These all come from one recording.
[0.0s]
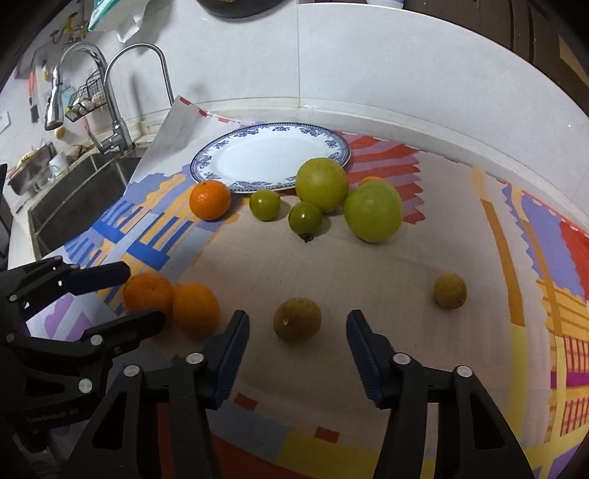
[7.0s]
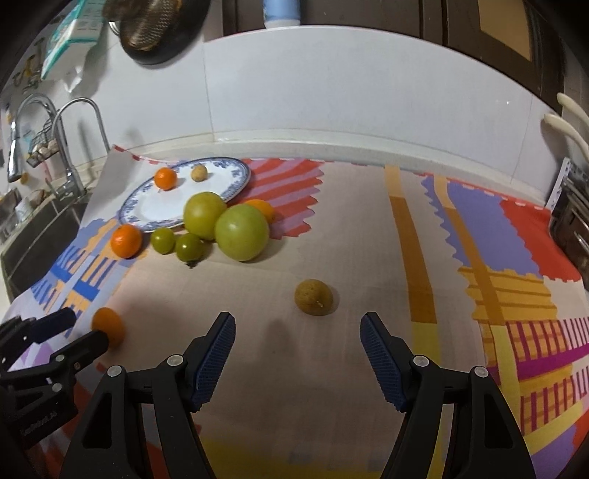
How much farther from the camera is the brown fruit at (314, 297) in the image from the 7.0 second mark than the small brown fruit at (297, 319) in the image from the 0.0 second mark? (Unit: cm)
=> 3.3 centimeters
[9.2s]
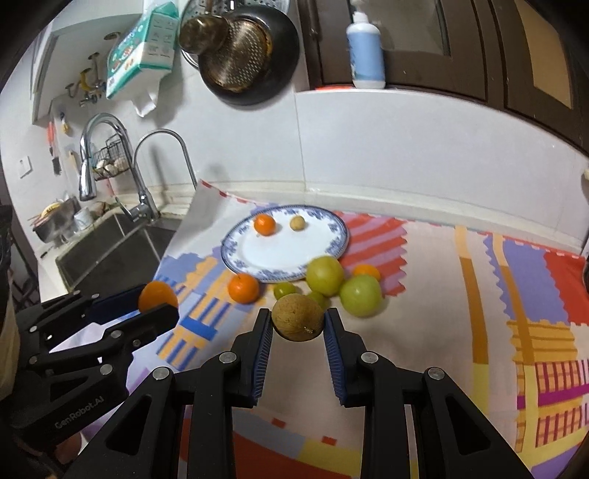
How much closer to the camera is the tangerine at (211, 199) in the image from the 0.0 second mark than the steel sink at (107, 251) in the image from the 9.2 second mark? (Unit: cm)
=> 32.0 centimeters
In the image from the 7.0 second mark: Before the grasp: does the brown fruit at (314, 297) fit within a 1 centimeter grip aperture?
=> no
